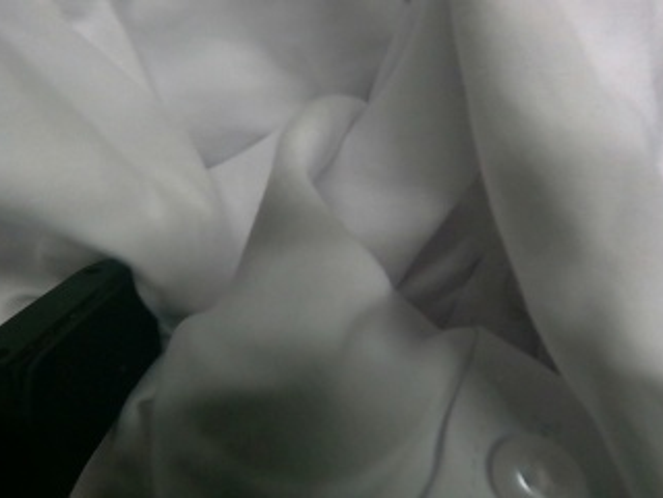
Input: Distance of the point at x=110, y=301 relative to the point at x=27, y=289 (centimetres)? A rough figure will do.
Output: 3 cm.
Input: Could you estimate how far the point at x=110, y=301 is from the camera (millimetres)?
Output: 72 mm.
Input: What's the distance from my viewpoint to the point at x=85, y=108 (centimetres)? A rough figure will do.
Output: 8 cm.
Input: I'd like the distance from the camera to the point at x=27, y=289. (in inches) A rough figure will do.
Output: 4 in.
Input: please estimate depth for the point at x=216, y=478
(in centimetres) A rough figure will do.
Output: 7 cm.
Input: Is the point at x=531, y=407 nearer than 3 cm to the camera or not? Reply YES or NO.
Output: NO.
